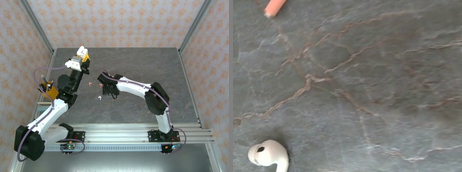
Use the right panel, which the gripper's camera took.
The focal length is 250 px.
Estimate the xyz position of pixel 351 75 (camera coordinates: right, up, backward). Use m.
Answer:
(0.002, 0.006, -0.144)

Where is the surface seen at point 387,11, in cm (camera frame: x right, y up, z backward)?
(2.1, 4.0, -13.5)

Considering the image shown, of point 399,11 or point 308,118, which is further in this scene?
point 308,118

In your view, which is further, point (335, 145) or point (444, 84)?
point (335, 145)

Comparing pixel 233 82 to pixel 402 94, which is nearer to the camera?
pixel 402 94

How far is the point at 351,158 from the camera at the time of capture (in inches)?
5.91

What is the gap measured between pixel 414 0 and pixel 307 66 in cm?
7.0

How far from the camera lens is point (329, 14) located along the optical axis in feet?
0.472

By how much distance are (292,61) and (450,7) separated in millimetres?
93

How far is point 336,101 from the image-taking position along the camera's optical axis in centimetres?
14.8

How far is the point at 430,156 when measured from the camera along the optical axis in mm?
137

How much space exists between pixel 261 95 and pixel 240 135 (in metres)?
0.031

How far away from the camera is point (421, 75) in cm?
13.4

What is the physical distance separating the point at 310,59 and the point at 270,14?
3.2 cm

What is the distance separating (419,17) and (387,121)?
6.0 cm

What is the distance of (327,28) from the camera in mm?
145

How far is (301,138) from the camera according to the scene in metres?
0.157

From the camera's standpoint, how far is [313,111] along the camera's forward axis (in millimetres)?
153

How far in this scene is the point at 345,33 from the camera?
5.62 inches

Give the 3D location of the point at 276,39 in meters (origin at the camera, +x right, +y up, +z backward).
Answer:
(-0.041, 0.027, -0.154)
